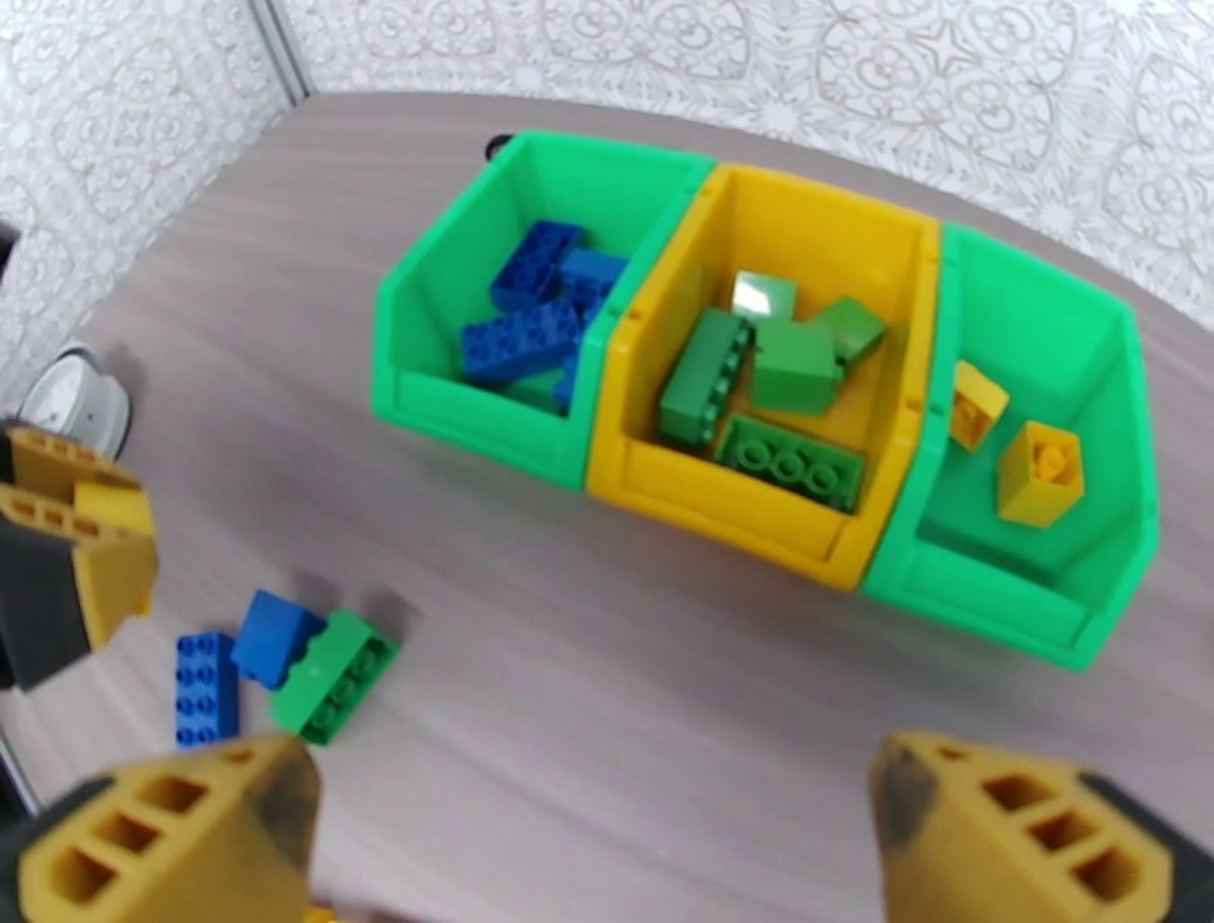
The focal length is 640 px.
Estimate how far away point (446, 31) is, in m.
0.50
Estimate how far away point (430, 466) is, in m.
0.32
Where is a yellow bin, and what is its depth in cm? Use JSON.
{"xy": [827, 239], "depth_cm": 29.9}
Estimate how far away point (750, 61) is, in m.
0.41
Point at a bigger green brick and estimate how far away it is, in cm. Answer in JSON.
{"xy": [692, 398], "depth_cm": 27.7}
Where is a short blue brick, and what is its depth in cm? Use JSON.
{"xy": [208, 697], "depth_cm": 25.0}
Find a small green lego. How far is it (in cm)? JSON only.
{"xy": [794, 380], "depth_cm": 28.4}
